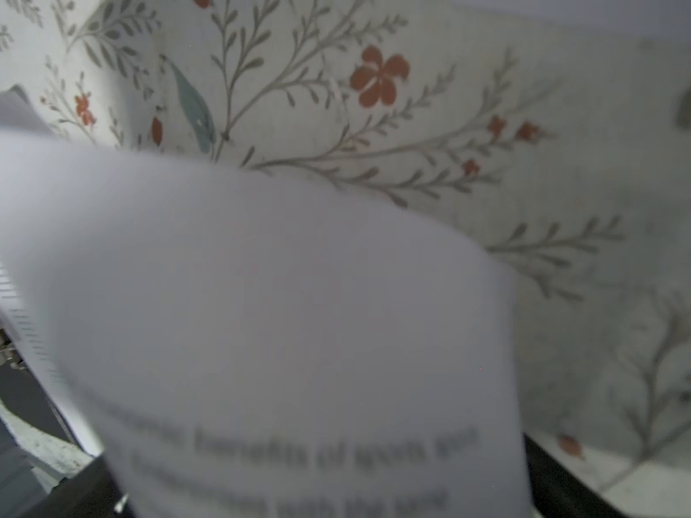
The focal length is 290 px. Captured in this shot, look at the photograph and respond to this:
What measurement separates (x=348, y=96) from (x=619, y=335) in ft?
0.300

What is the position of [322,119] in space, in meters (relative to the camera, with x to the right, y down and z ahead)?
(-0.007, -0.039, 0.086)

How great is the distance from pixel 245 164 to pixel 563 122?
92mm

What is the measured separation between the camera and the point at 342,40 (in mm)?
76

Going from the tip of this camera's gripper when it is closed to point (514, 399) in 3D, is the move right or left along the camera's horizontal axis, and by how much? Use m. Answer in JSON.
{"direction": "right", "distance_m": 0.060}

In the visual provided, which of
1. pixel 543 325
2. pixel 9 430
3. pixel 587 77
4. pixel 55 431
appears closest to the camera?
pixel 587 77

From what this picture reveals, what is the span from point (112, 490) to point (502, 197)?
111 millimetres

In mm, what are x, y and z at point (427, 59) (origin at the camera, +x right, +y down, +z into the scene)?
(20, -46, 71)

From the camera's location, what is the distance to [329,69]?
80 millimetres

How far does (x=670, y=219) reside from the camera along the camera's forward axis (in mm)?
67

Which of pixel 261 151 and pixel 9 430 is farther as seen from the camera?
pixel 9 430

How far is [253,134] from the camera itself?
0.096m

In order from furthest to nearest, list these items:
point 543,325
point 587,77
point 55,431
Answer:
point 55,431 → point 543,325 → point 587,77

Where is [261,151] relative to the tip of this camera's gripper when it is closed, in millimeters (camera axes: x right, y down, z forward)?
(-22, -83, 2)

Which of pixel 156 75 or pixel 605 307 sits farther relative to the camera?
pixel 156 75

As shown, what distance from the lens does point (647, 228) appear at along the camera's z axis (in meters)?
0.069

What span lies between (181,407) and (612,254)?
0.120 metres

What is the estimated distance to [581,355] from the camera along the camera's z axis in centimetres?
8.4

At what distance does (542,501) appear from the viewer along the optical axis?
0.234 ft

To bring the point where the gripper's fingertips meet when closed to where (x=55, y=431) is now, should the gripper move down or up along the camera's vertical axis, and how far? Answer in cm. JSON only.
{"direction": "down", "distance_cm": 15.9}

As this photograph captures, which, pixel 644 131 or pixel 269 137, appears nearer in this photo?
pixel 644 131

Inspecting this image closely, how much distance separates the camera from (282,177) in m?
0.099

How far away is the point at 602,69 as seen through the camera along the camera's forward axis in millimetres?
62

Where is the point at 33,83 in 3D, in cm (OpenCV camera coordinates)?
(-15.4, -8.1, 13.1)

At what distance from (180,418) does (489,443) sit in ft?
0.298

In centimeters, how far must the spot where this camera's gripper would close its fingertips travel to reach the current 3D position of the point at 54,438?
52.2
